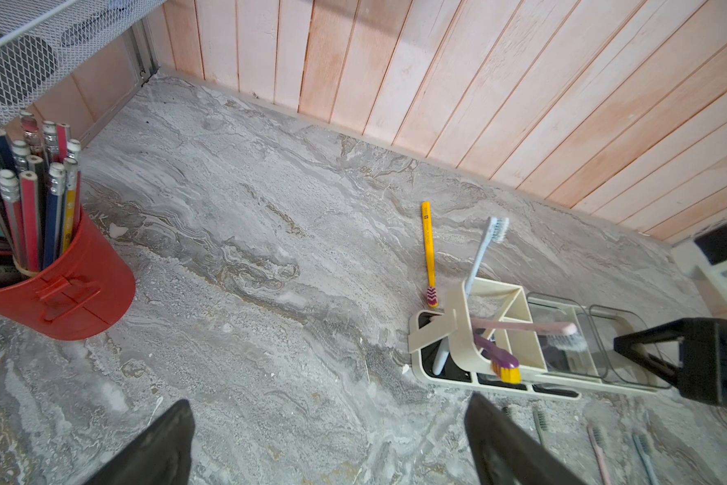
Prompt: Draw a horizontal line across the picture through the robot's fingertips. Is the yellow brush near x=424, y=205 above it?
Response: yes

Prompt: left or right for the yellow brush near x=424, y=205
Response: right

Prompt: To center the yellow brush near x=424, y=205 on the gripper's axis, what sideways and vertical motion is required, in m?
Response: right by 0.160 meters, then down by 0.056 meters

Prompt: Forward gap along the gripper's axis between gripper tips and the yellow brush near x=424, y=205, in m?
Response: 0.380 meters

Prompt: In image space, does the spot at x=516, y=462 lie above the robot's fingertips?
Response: no

